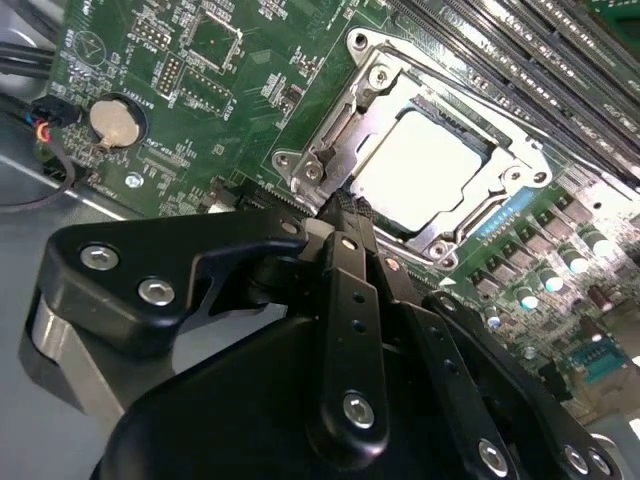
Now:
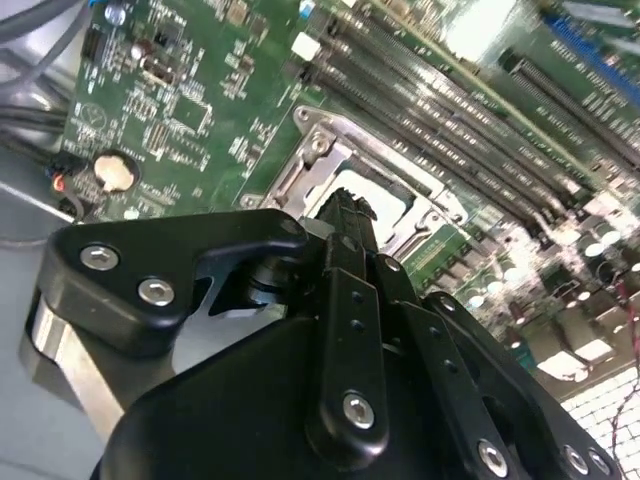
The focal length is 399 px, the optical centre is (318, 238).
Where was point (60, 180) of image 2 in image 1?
[45, 128]
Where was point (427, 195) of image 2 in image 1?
[506, 147]
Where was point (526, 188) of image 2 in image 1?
[631, 134]
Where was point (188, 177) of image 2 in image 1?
[207, 130]
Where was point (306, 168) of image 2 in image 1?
[360, 111]
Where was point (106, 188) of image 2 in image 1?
[104, 143]
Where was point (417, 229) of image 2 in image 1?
[491, 192]
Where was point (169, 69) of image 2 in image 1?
out of view
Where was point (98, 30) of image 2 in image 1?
out of view
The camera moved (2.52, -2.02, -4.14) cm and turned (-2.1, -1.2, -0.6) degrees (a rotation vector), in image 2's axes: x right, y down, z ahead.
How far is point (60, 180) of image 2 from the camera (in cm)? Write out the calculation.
Match in image 1: (45, 128)
Lens distortion: small
Without the rotation = (45, 128) rotated by (2.1, 1.2, 0.6) degrees = (55, 111)
Parallax in y = 111 - 180 = -69 px
Pixels from centre = 111 - 238 = -127 px
Depth = (focal length * move down - pixels from centre * move ahead) / parallax = (399 * (-2.02) - (-127) * (-4.14)) / (-69) = (-805.98 - 525.78) / (-69) = -1331.76 / (-69) = 19.3 cm
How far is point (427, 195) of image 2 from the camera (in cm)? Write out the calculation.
Match in image 1: (506, 147)
Lens distortion: small
Without the rotation = (506, 147) rotated by (2.1, 1.2, 0.6) degrees = (519, 133)
Parallax in x = 519 - 427 = 92 px
Pixels from centre = 519 - 318 = 201 px
Depth = (focal length * move right - pixels from centre * move ahead) / parallax = (399 * 2.52 - 201 * (-4.14)) / 92 = (1005.48 - (-832.14)) / 92 = 1837.62 / 92 = 20.0 cm
